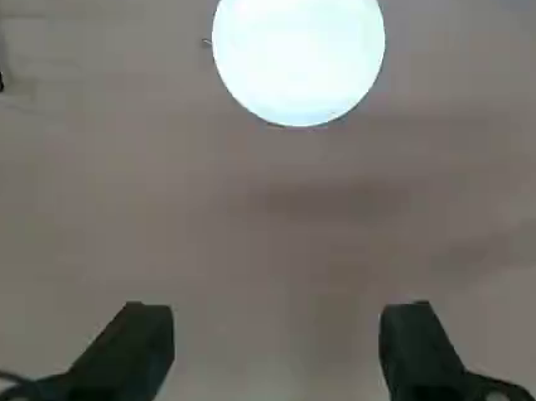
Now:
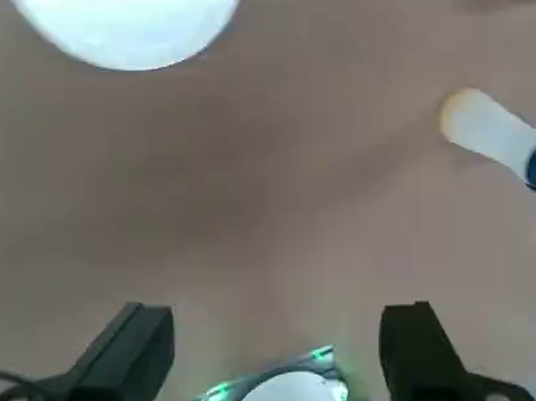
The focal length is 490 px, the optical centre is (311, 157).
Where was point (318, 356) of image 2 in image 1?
out of view
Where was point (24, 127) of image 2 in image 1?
[191, 150]
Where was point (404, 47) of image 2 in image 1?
[517, 155]
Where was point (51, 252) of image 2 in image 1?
[180, 253]
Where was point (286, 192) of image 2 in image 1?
[380, 260]
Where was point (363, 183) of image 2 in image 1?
[455, 273]
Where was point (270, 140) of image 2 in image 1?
[376, 209]
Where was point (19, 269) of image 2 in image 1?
[155, 258]
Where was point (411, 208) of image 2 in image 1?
[500, 313]
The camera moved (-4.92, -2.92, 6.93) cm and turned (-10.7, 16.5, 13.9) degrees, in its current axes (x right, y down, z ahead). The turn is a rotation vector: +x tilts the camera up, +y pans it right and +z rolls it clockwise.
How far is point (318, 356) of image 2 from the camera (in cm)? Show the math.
Match in image 1: out of view, so can't triangulate
Estimated depth ≈ 67.7 cm
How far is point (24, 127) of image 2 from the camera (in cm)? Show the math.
Match in image 1: (191, 150)
Lens distortion: small
With the camera's turn undone = (191, 150) rotated by (10.7, -16.5, -13.9) degrees = (13, 103)
Parallax in y = 103 − 127 = -24 px
Pixels from centre = 103 − 157 = -54 px
Depth = (focal length × move down − pixels from centre × move ahead) / parallax = (490 × (-2.92) − (-54) × 6.93) / (-24) = (-1430.8 − (-374.22)) / (-24) = -1056.58 / (-24) = 44.0 cm
